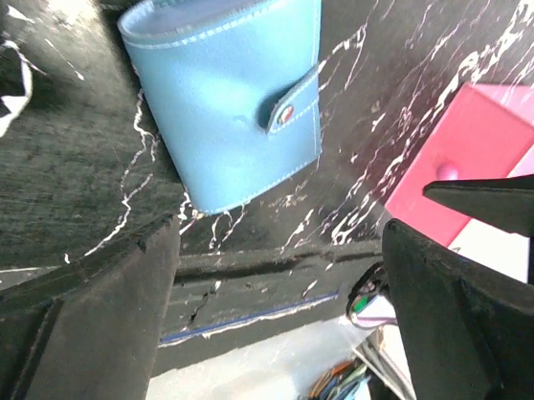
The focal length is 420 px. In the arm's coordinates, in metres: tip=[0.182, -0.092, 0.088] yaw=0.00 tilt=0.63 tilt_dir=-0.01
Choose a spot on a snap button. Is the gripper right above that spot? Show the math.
Snap button: pixel (285, 115)
Where the gripper would land: (212, 145)
Gap right in the image ≈ 0.033 m
Gap up in the image ≈ 0.004 m
Image right, in the arm's axes = (cos(yaw), sin(yaw)) = (cos(0.00), sin(0.00)) = (1.000, 0.000)
Image up, in the arm's axes = (-sin(yaw), cos(yaw)) = (0.000, 1.000)
Move = gap right × image right + gap up × image up = 0.033 × (1.000, 0.000) + 0.004 × (0.000, 1.000) = (0.033, 0.004) m
Goal = tip + move = (0.182, -0.092) + (0.033, 0.004) = (0.215, -0.088) m
Length of the move = √(0.033² + 0.004²) = 0.033 m
Lined up (within 0.02 m)? 0.033 ≥ 0.02, so no
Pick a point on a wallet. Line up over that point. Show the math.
Wallet: pixel (220, 35)
Where the gripper would land: (212, 145)
Gap right in the image ≈ 0.010 m
Gap up in the image ≈ 0.048 m
Image right, in the arm's axes = (cos(yaw), sin(yaw)) = (cos(0.00), sin(0.00)) = (1.000, 0.000)
Image up, in the arm's axes = (-sin(yaw), cos(yaw)) = (0.000, 1.000)
Move = gap right × image right + gap up × image up = 0.010 × (1.000, 0.000) + 0.048 × (0.000, 1.000) = (0.010, 0.048) m
Goal = tip + move = (0.182, -0.092) + (0.010, 0.048) = (0.192, -0.044) m
Length of the move = √(0.010² + 0.048²) = 0.049 m
Lined up before moving (within 0.02 m)? 0.049 ≥ 0.02, so no
